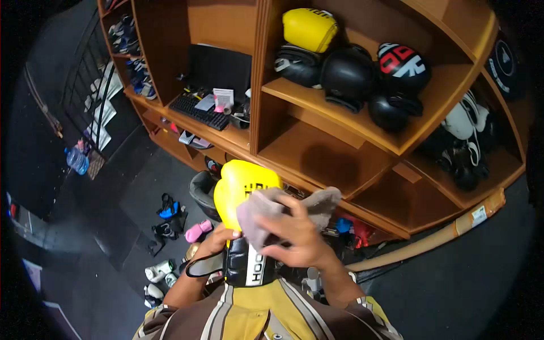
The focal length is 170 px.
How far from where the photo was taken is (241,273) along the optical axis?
31.5 centimetres

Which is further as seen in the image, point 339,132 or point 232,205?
point 339,132

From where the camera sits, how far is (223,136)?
2.819 feet

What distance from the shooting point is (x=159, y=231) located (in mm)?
1242

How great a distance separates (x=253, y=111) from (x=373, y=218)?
72.6cm

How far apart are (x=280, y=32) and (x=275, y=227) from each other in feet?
1.57

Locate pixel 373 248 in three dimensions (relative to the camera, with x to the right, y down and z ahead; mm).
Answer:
(700, 585, 974)

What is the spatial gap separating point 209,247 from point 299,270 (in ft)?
1.20

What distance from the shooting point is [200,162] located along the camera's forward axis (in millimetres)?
1547

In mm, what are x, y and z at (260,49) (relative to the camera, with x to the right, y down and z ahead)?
(-35, -305, 385)

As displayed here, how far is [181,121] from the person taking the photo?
91.7cm

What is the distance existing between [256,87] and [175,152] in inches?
58.90

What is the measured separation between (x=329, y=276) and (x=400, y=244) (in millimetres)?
921

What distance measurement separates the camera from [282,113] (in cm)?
95.9

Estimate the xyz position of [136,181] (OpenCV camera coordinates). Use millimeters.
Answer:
(-1539, 184, 1494)

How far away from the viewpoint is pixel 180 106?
0.91 metres

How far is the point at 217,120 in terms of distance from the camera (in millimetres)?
884

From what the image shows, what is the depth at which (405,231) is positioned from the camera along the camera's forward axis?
0.72 metres

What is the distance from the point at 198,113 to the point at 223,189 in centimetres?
71.5
